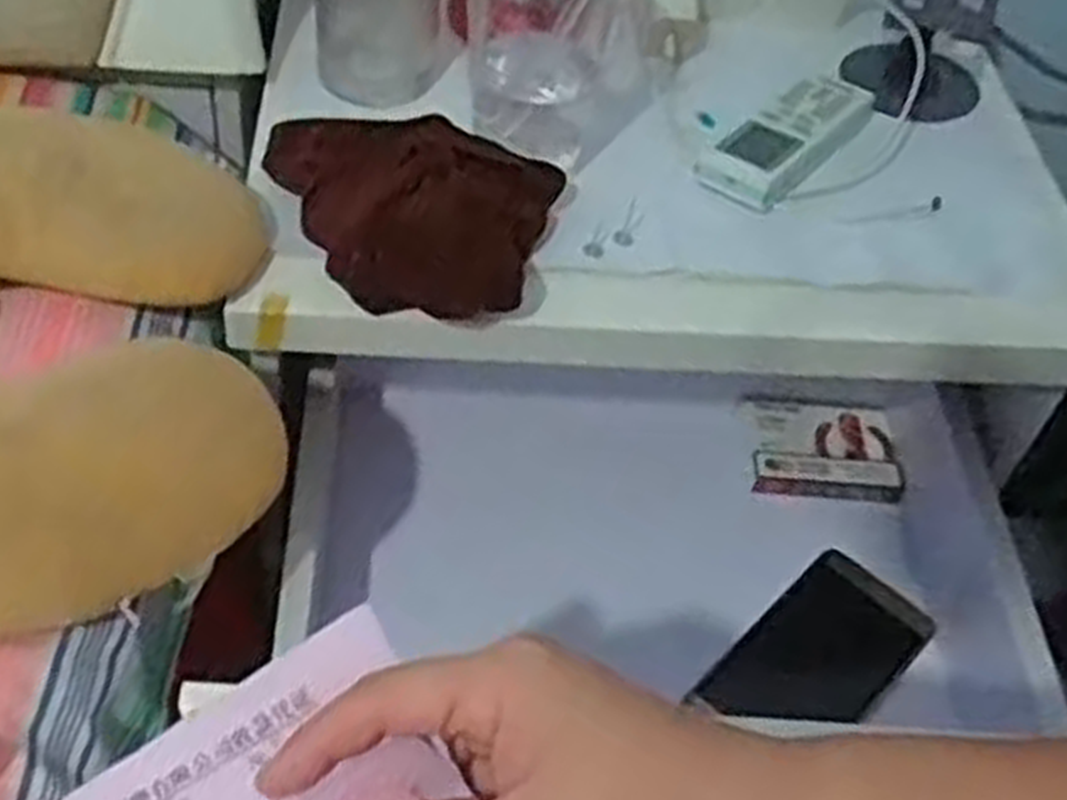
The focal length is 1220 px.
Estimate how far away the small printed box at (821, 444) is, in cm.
77.3
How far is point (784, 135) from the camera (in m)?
0.671
